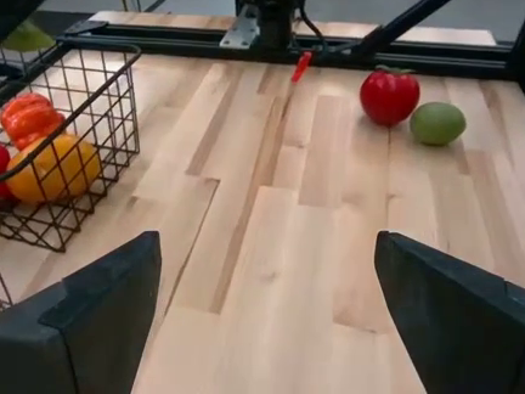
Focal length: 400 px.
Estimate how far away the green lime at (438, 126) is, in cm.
44.7
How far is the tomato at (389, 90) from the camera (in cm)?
46.9
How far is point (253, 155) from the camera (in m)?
0.46
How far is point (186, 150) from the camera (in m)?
0.48
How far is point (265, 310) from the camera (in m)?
0.32
